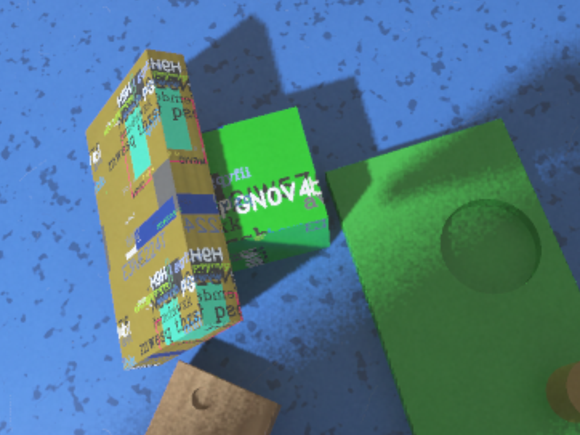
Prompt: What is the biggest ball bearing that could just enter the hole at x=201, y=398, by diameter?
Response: 9 millimetres

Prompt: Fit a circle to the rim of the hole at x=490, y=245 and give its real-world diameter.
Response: 43 millimetres

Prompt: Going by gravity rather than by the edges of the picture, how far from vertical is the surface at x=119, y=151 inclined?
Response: 40 degrees

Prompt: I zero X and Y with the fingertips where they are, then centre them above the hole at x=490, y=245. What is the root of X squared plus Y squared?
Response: 126 millimetres

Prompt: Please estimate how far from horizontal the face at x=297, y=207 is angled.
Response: 0 degrees

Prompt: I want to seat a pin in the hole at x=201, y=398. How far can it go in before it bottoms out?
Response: 3 millimetres

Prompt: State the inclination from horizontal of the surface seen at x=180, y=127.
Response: 40 degrees

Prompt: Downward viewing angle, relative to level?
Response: 72 degrees

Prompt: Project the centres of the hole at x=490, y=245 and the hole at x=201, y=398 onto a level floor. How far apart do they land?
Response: 140 millimetres

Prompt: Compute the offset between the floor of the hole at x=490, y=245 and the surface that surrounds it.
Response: 9 millimetres

